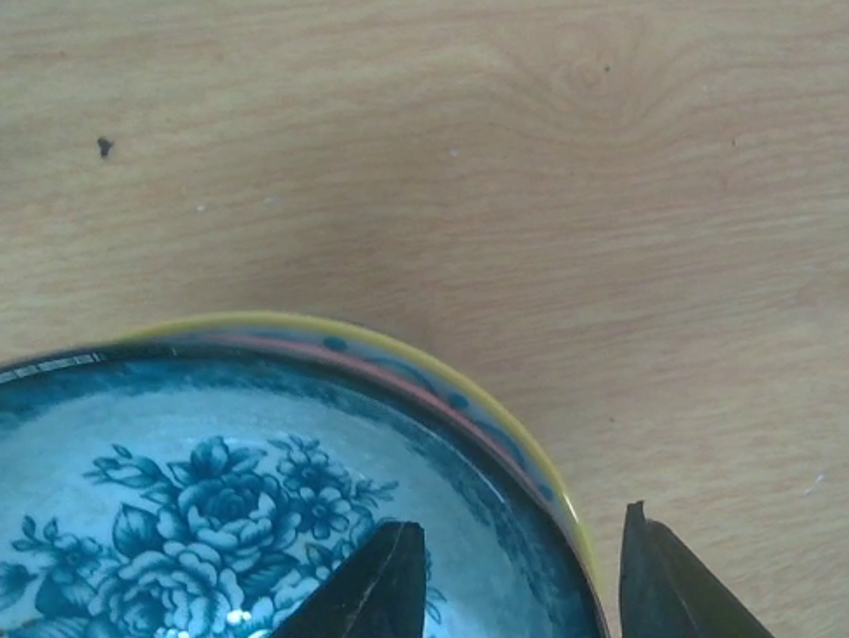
The approach-axis offset between the TCP and the blue-flowered bowl at (165, 495) is 0.018 m.
Relative to the end effector, the yellow-rimmed bowl at (409, 364) falls on the left.
Compared with the fingertips, the blue-flowered bowl at (165, 495) sits off to the side by 0.060 m left.
